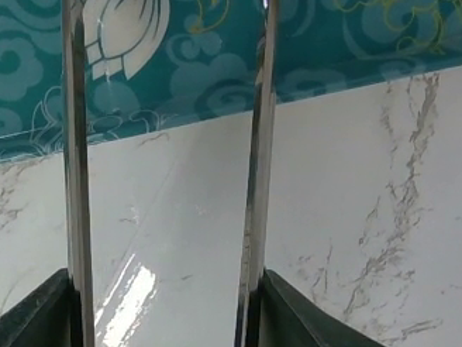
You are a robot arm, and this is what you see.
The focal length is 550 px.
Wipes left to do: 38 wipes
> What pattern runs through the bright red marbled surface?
It's white, with grey veins.
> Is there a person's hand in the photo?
No, no hand is visible.
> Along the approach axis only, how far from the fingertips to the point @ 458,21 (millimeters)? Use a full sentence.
Depth-wise, along the approach, the point @ 458,21 lies in front of the fingers by 104 millimeters.
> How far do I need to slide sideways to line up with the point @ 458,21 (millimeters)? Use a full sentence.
The TCP must translate sideways to align with the point @ 458,21, by 110 millimeters right.
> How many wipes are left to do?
There are 38 wipes left to do.
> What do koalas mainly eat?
Eucalyptus leaves
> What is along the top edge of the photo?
It is a shiny teal surface decorated with swirls and a pale flower.
